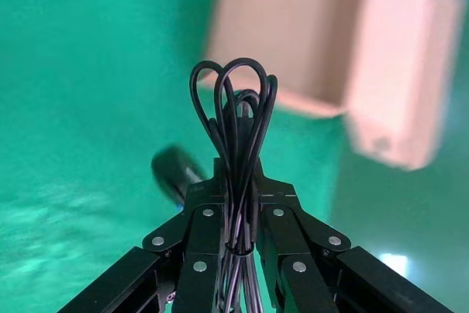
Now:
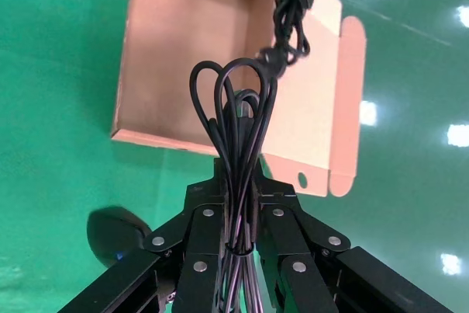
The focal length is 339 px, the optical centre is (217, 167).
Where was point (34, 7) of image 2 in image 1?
out of view
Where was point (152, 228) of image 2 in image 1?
hidden
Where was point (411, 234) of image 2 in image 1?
out of view
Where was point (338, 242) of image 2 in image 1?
on the gripper
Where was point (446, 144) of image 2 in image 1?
out of view
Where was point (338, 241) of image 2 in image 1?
on the gripper
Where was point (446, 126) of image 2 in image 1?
out of view
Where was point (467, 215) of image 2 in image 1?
out of view
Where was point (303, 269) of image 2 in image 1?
on the gripper
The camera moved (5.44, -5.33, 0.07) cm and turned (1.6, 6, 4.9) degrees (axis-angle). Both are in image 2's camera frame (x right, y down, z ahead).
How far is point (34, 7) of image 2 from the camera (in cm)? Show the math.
Match in image 1: out of view, so can't triangulate
Depth ≈ 36.0 cm
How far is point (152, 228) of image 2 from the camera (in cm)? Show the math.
Match in image 1: hidden, so can't triangulate
Depth ≈ 40.9 cm
